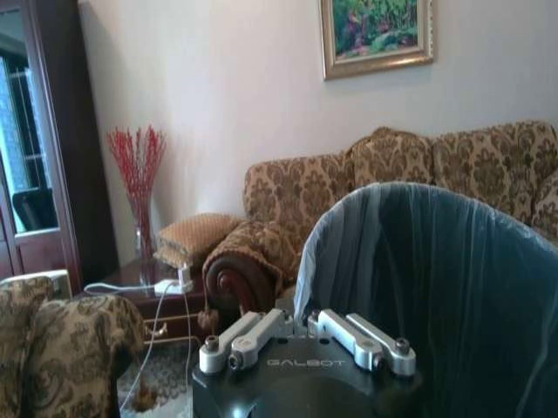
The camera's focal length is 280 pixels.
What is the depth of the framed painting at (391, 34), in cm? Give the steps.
Real span ~ 79.0 cm
Opposite edges: (322, 40), (432, 32)
Span in the image = sqrt((432 - 322)**2 + (40 - 32)**2) = 110 px
Depth = focal length * real span / span in the image = 280 * 79.0 / 110 = 201.1 cm
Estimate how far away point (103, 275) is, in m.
2.111
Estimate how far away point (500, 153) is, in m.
1.792
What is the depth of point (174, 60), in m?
2.147
